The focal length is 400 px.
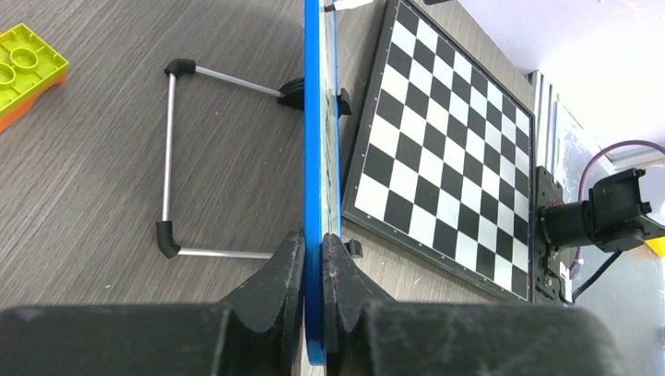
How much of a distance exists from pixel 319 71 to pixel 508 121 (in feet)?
1.71

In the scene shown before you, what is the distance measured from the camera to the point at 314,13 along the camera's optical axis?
15.0 centimetres

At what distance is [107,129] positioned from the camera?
0.884 ft

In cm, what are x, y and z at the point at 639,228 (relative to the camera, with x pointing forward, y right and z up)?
(47.8, 36.1, -4.7)

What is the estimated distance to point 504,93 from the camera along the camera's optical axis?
0.60 metres

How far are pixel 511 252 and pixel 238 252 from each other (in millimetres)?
359

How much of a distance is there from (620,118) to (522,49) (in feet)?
0.84

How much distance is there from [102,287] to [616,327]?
0.77 metres

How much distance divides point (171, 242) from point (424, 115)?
1.037ft

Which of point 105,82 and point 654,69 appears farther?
point 654,69

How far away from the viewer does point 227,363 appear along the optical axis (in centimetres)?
3.3

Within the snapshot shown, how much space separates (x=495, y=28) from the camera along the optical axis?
27.57 inches

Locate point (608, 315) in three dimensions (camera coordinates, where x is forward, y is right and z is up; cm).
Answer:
(66.7, 45.5, -21.1)

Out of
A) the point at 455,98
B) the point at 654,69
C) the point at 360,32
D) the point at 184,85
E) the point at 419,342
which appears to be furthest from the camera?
the point at 654,69

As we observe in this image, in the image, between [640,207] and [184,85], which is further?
[640,207]

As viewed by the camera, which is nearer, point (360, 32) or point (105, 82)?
point (105, 82)

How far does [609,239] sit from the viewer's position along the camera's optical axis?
1.646 feet

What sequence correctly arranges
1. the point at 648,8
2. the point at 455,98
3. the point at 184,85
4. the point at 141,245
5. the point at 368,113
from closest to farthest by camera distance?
the point at 141,245
the point at 184,85
the point at 368,113
the point at 455,98
the point at 648,8

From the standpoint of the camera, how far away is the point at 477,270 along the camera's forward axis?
0.45 meters

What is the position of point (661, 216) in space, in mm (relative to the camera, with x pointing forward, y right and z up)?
(453, 366, -31)

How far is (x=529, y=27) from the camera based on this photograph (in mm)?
686

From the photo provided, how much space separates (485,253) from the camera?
1.542 feet

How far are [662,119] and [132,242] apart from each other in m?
0.92
